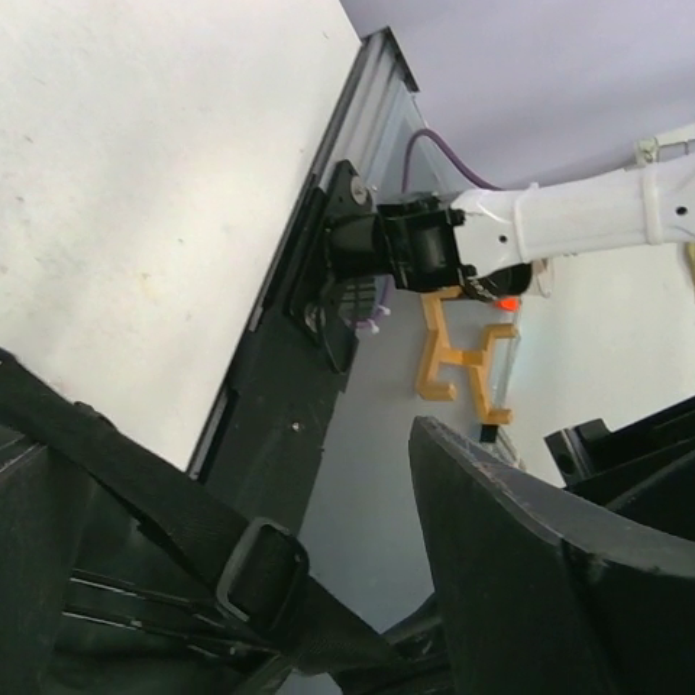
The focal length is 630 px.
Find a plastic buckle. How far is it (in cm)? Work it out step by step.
Location: (264, 623)
Opposite edges: (240, 620), (288, 531)
Size in the image = sqrt((288 - 240)**2 + (620 - 531)**2) = 101 px
Physical size ~ 2.2 cm
Depth = focal length * physical size / size in the image = 630 * 2.2 / 101 = 13.7 cm
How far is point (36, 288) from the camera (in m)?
0.379
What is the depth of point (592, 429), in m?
0.181
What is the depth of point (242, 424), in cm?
52.5
